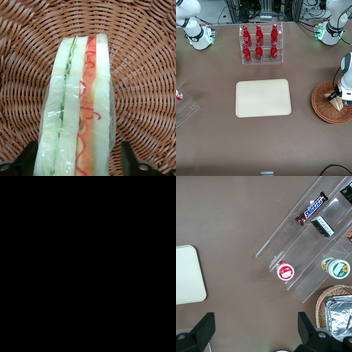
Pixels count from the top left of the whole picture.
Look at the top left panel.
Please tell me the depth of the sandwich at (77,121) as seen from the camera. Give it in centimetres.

12.6 centimetres

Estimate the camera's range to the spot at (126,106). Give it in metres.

0.206 metres

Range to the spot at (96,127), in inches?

4.9 inches

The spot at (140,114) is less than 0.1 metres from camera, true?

nope

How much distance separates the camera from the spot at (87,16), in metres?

0.192 metres

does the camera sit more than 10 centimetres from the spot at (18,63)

yep

